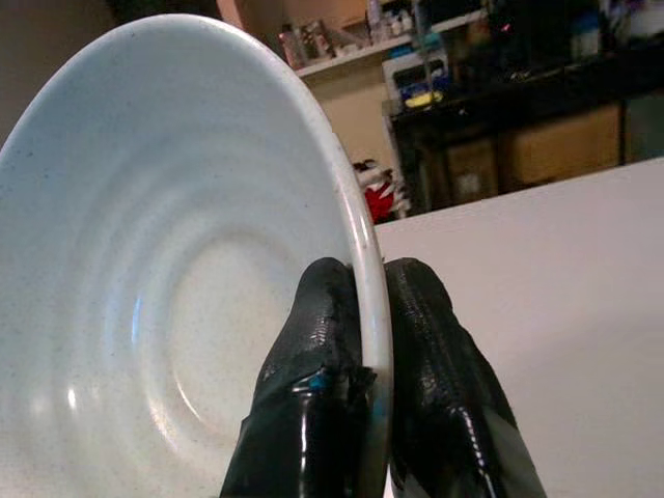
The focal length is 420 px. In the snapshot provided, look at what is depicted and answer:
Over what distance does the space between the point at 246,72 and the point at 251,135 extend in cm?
2.3

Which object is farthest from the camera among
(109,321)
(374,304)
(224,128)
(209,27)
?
(109,321)

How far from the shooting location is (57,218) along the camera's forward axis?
5.80 inches

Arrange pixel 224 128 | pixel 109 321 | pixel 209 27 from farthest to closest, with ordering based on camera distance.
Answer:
pixel 109 321, pixel 224 128, pixel 209 27

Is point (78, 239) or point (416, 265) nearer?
point (416, 265)

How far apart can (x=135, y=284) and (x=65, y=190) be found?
0.040 m

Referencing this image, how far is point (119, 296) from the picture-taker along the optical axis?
0.153 m

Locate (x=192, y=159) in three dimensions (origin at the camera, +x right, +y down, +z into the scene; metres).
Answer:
(-0.044, -0.027, 0.132)

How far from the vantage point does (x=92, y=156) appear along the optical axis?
0.140 meters

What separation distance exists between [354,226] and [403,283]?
13mm

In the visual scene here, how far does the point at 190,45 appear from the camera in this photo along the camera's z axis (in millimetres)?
99

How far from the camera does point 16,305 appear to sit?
147 millimetres

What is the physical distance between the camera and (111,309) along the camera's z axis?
153 millimetres

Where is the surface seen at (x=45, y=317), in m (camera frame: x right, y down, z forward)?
(-0.103, 0.027, 0.151)

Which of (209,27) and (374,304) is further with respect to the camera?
(209,27)

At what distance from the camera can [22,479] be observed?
13.3 cm

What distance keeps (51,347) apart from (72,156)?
68mm

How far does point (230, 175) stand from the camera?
12.7cm

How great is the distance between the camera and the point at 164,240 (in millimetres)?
148

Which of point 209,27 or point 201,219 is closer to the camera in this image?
point 209,27

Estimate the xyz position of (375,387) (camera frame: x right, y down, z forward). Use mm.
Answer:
(6, 21, 62)
